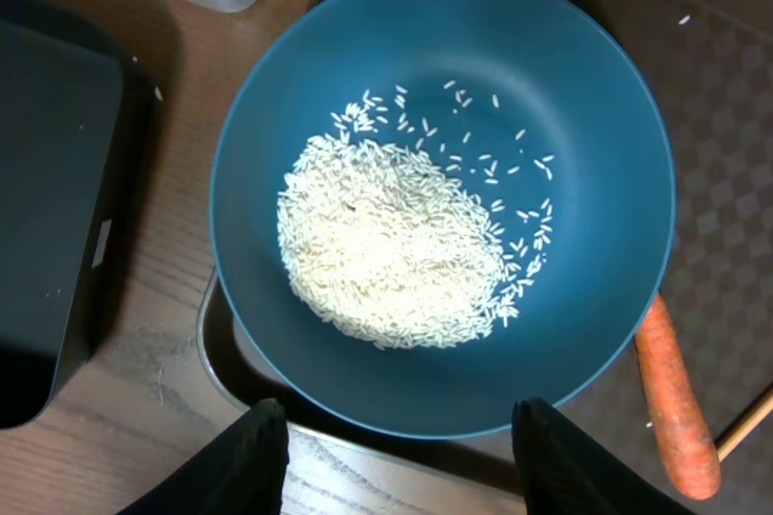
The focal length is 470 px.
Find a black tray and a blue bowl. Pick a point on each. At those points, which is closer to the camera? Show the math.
Black tray: pixel (752, 77), depth: about 24.7 cm
Blue bowl: pixel (523, 49), depth: about 21.6 cm
Compare the depths: 21.6 < 24.7
Closer: blue bowl
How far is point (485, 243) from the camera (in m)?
0.246
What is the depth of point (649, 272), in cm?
21.2
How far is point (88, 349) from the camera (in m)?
0.240
